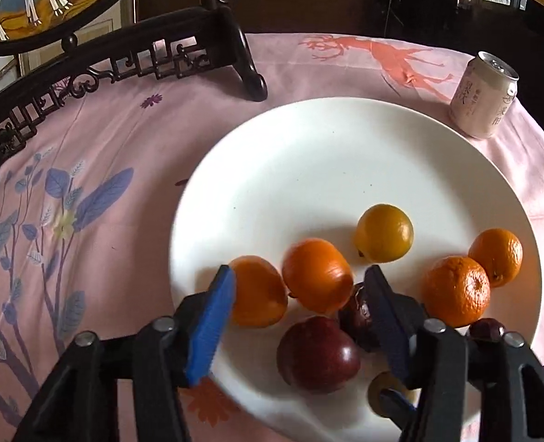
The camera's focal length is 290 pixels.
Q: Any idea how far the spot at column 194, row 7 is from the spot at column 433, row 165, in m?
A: 0.293 metres
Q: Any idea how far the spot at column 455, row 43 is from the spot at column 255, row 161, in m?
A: 2.325 metres
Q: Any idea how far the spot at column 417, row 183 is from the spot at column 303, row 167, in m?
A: 0.096 metres
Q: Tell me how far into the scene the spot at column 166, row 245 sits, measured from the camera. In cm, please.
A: 18.6 centimetres
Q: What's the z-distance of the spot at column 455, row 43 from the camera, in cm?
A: 152.0 centimetres
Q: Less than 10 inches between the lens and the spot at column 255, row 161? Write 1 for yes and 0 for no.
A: 1
